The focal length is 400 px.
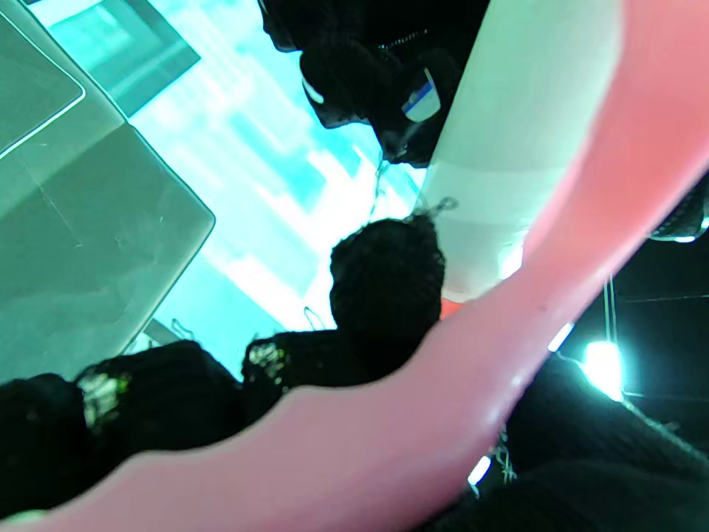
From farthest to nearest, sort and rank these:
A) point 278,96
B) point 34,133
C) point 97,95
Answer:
1. point 278,96
2. point 97,95
3. point 34,133

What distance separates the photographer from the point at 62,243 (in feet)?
1.32

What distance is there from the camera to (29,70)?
0.42 m

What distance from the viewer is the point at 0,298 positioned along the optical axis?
357 millimetres

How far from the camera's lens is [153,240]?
0.47 meters

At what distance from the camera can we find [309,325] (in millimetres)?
624

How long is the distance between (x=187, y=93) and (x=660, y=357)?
300.1 cm

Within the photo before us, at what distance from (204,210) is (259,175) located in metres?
0.12

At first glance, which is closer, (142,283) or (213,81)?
(142,283)

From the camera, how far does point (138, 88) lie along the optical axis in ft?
1.66

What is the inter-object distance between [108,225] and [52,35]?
0.760ft

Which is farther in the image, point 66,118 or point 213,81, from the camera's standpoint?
point 213,81

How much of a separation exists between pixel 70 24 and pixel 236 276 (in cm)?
36.2

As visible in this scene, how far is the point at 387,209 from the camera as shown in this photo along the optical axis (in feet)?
2.81

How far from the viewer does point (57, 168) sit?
414 mm

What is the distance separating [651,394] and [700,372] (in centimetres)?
27.5

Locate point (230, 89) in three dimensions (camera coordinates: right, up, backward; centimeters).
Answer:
(-19.4, 27.3, -61.8)

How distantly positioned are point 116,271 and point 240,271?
0.16 metres

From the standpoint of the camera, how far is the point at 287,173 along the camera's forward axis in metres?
0.66

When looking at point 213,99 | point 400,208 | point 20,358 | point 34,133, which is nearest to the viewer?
point 20,358

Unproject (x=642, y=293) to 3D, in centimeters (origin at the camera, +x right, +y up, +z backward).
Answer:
(191.7, -18.6, -279.8)

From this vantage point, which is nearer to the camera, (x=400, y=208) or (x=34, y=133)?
(x=34, y=133)

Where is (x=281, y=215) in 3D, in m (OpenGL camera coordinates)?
(-0.116, 0.078, -0.623)
